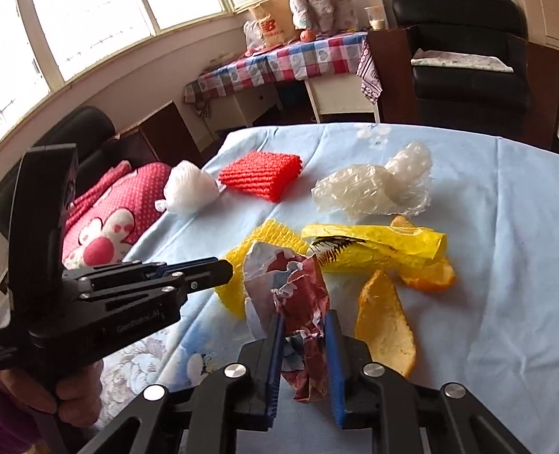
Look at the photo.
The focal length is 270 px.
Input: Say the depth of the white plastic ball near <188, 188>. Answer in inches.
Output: About 11.3 in.
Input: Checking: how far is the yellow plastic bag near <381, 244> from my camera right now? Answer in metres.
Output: I'd say 0.153 m.
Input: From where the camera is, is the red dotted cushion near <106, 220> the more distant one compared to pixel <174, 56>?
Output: No
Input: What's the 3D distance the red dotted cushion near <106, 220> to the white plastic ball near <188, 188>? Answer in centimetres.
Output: About 70.0 cm, straight-line.
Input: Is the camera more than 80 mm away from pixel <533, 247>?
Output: Yes
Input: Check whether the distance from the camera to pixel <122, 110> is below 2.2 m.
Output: Yes
